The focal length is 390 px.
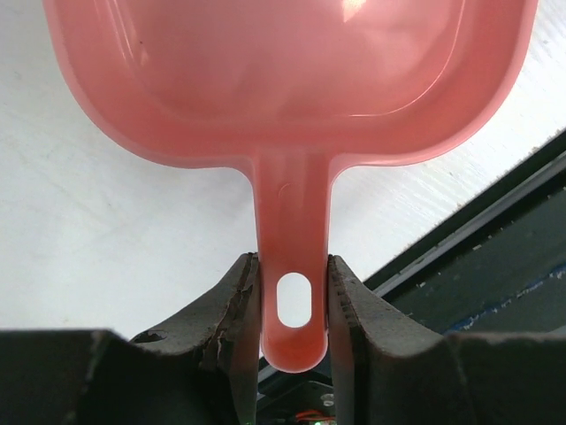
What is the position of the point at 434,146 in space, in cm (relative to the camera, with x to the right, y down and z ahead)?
(4.9, -2.1, 12.1)

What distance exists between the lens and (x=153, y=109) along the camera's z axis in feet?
0.465

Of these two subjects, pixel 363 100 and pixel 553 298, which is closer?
pixel 363 100

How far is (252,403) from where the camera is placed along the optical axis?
4.29 inches

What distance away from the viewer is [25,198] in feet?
0.683

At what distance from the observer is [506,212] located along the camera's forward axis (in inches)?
8.71

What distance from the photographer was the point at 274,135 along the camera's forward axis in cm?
13.4

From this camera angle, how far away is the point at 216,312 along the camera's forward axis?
0.089m

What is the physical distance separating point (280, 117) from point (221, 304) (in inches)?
3.16

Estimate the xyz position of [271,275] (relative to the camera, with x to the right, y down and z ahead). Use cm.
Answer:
(-0.3, 2.2, 13.5)

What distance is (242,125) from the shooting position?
0.476 feet

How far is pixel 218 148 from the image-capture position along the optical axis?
5.11 inches

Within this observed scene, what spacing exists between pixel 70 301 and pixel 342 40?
0.243 m

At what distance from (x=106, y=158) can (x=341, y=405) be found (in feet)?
0.519

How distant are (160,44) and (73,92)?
0.039 meters

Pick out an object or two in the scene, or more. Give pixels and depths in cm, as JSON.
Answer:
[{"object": "pink dustpan", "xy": [291, 72], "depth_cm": 14.4}]

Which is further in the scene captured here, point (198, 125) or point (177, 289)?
point (177, 289)

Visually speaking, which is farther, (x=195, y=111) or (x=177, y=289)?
(x=177, y=289)
